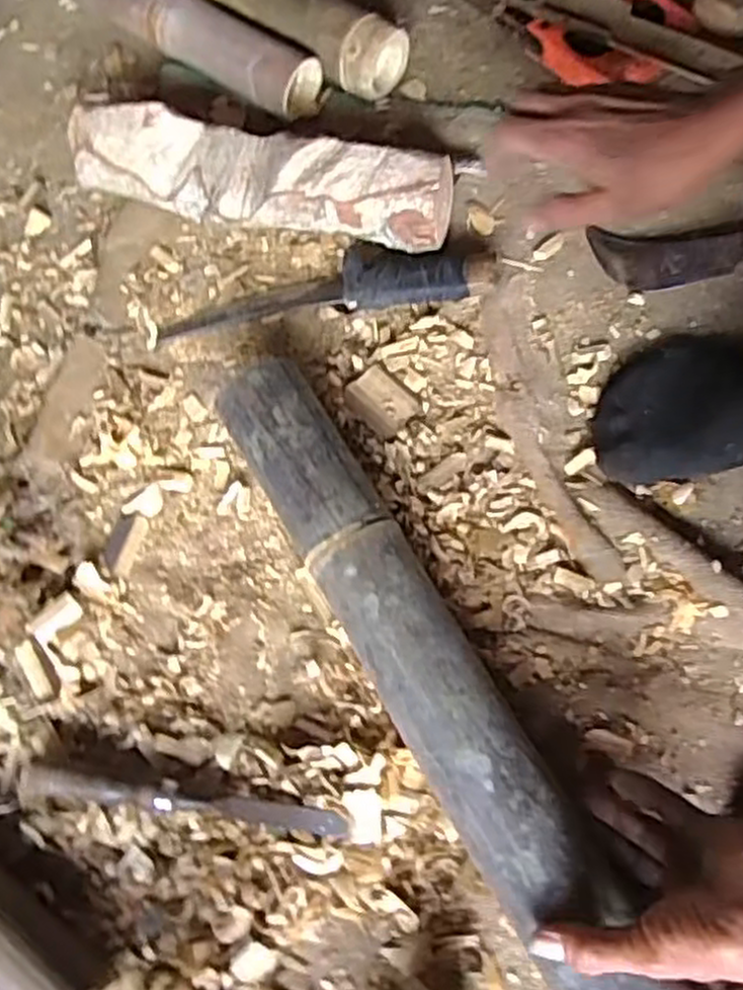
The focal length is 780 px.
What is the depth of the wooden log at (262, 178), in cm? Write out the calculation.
Edge pixels: (68, 142), (451, 212)
Physical size across the line of sight ≈ 33.2 cm
Size in pixels = √((451 − 68)² + (212 − 142)²) = 389 px
Distance = focal length × physical size / size in pixels = 780 × 33.2 / 389 = 66.6 cm
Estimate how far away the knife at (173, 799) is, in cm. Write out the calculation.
Edge pixels: (18, 781), (347, 820)
Physical size across the line of sight ≈ 23.5 cm
Size in pixels = √((347 − 18)² + (820 − 781)²) = 331 px
Distance = focal length × physical size / size in pixels = 780 × 23.5 / 331 = 55.4 cm
